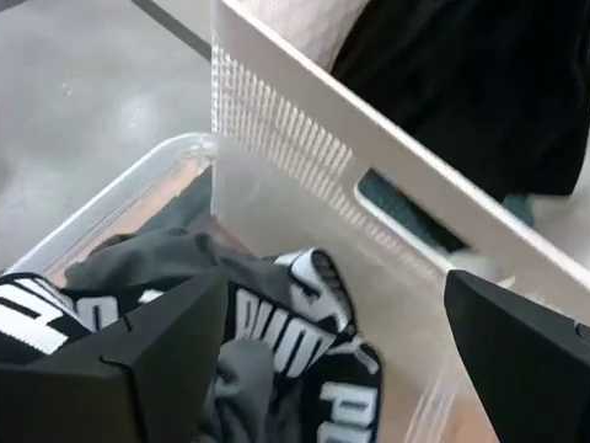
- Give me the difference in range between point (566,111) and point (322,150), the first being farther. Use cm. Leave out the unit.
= 10.1
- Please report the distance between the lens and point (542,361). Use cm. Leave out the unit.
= 6.8
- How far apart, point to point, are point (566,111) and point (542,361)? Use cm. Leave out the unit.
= 29.5
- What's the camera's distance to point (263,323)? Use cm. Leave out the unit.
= 20.9
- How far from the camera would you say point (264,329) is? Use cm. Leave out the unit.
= 20.8
